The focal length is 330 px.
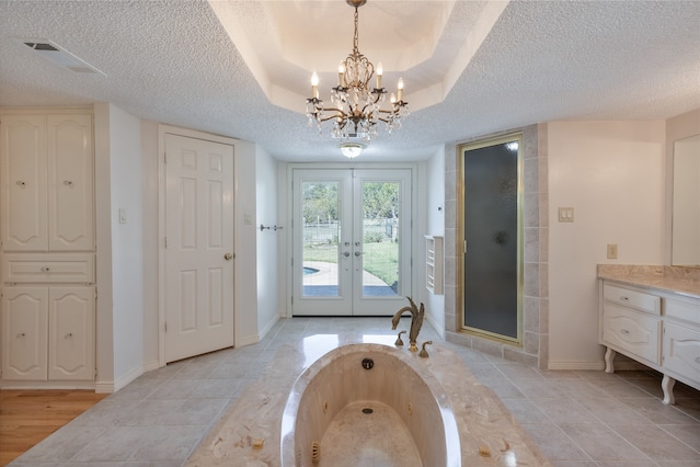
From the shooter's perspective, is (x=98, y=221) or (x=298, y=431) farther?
(x=98, y=221)

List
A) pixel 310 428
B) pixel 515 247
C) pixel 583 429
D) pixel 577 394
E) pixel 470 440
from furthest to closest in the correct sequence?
pixel 515 247, pixel 577 394, pixel 583 429, pixel 310 428, pixel 470 440

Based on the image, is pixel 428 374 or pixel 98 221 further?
pixel 98 221

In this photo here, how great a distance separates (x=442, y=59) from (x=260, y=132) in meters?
1.82

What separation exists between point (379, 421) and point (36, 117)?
10.9 ft

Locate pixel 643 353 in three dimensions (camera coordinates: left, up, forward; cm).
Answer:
(-219, -90, 248)

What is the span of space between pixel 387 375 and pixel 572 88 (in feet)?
7.40

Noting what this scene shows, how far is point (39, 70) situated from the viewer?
1994 mm

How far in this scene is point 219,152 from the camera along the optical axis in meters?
3.36

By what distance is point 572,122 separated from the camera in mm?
2922

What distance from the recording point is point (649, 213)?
9.51ft

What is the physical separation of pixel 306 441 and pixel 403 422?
0.71 meters

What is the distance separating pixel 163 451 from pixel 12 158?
2.45 meters

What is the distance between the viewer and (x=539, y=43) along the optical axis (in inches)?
66.7

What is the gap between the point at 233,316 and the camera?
3.49 meters

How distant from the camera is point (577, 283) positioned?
116 inches

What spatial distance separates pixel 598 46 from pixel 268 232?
352 cm

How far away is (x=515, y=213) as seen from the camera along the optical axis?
125 inches

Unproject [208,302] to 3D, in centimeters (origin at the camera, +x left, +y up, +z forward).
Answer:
(142, -69, 332)

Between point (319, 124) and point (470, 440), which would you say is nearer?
point (470, 440)

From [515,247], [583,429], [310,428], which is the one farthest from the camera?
[515,247]

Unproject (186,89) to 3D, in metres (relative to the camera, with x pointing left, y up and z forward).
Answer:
(1.11, 0.97, 2.25)

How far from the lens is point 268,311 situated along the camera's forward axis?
4188 millimetres
